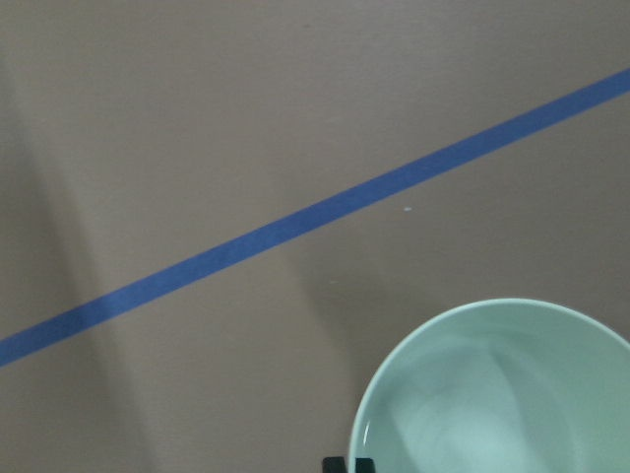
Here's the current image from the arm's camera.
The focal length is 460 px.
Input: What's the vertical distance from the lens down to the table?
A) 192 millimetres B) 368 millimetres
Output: A
